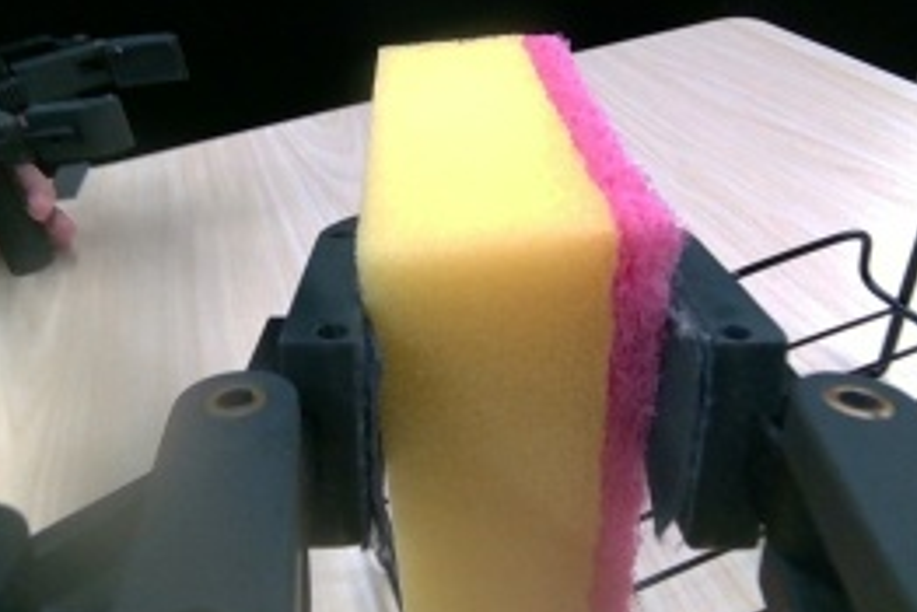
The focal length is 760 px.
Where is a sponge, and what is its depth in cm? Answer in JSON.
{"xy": [519, 236], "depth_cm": 6.4}
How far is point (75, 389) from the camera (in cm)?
32.5
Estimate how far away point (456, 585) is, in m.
0.085
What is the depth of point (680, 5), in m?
1.070
